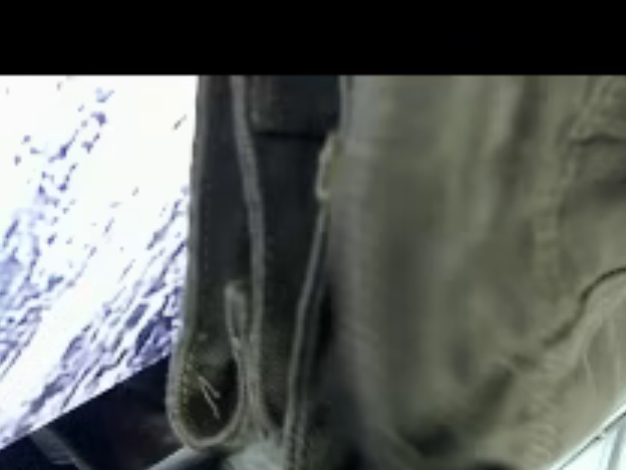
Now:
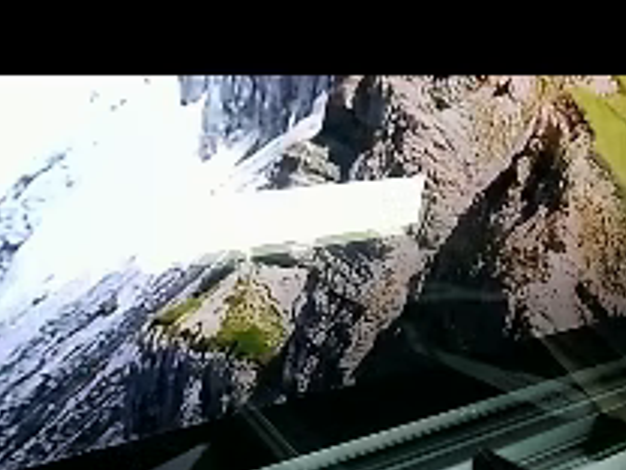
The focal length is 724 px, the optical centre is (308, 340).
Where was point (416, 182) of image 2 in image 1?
out of view
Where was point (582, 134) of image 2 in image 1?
out of view
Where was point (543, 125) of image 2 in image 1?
out of view
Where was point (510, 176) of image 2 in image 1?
out of view
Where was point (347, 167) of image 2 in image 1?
out of view
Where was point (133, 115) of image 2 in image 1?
out of view
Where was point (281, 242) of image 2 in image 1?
out of view
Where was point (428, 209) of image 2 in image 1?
out of view
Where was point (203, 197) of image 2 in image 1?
out of view
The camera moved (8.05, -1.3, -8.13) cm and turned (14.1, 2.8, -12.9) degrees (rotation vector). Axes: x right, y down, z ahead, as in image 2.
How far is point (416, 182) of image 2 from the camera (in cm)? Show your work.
In image 1: out of view, so can't triangulate
Estimated depth ≈ 37.6 cm
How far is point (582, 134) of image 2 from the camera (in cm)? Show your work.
In image 1: out of view, so can't triangulate
Estimated depth ≈ 43.3 cm
